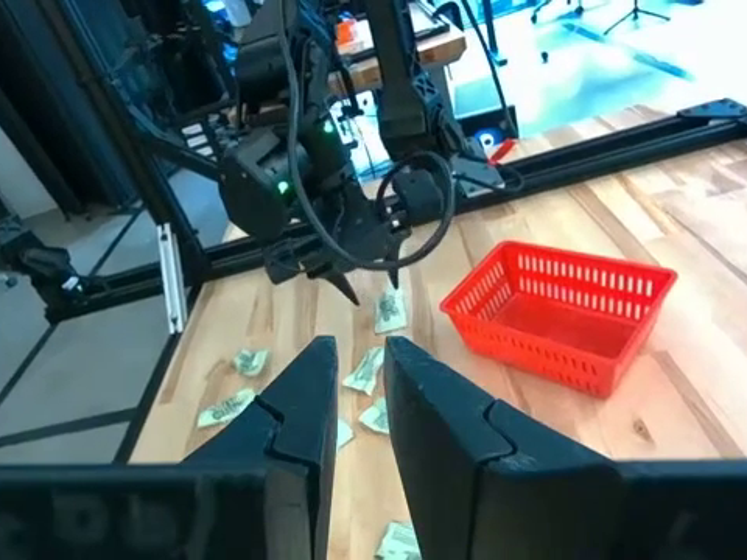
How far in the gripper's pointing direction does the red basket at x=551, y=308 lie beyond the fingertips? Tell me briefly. 33.9 centimeters along the approach axis.
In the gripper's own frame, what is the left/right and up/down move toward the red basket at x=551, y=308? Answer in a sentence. The gripper should go 20.5 centimeters right and 13.9 centimeters down.
